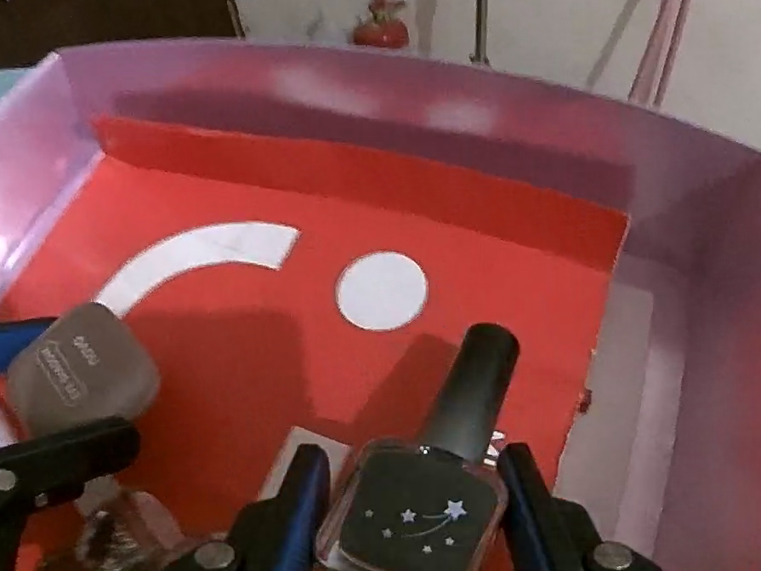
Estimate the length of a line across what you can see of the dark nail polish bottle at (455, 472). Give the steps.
Real span ≈ 3.0 cm
Edges: (372, 442), (502, 489)
Span in the image = √((502 - 372)² + (489 - 442)²) = 138 px
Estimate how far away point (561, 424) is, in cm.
15.6
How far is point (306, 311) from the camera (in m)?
0.186
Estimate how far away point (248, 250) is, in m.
0.201
